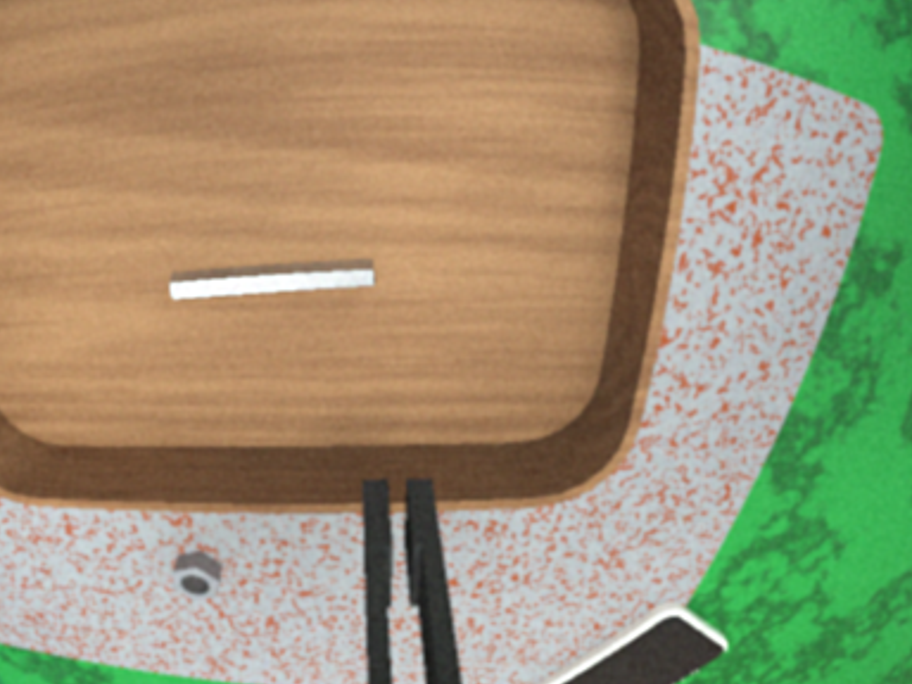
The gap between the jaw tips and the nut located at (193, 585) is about 14 centimetres.
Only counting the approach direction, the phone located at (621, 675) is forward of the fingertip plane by 4 centimetres.
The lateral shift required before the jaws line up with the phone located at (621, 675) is 13 centimetres to the right.
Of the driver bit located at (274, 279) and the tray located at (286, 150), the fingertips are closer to the driver bit.
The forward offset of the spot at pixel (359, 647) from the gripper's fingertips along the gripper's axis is 6 centimetres.
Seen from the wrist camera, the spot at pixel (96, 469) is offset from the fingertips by 10 centimetres to the left.
